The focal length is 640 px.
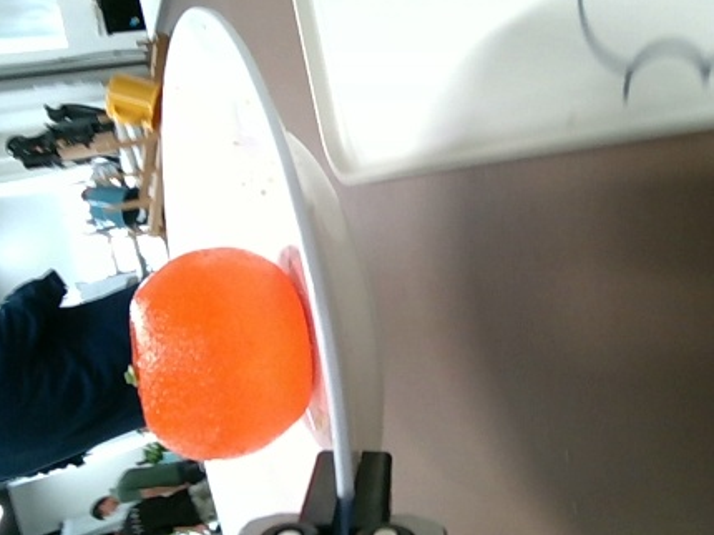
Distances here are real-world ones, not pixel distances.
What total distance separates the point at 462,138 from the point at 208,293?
145 mm

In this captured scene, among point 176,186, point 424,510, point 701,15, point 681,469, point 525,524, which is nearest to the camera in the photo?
point 701,15

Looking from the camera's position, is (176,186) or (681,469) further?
(176,186)

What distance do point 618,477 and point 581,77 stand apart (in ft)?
0.504

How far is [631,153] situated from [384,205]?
0.677 ft

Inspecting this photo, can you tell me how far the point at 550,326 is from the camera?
0.870 ft

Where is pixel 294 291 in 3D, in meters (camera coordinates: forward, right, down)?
(0.216, -0.020, 0.008)

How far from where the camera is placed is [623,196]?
8.22 inches

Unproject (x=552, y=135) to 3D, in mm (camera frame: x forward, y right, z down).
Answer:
(231, 72, -49)

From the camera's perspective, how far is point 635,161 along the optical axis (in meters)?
0.201

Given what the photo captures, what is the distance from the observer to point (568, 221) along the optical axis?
0.238 m

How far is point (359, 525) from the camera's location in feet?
0.420

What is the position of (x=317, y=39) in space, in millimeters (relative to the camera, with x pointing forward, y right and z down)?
(422, -25, -150)

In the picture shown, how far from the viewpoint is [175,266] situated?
212mm

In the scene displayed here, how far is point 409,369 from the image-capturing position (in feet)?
1.385

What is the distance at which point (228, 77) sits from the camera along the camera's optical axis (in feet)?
0.755

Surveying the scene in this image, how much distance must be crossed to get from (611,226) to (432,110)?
0.400ft

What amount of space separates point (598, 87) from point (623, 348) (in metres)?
0.093

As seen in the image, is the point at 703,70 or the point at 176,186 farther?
the point at 176,186

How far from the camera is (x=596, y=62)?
0.202m

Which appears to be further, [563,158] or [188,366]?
[563,158]

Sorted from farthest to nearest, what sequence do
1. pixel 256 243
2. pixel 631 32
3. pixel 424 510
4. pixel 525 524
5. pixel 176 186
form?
pixel 424 510
pixel 525 524
pixel 176 186
pixel 256 243
pixel 631 32

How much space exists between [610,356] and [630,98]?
0.096m
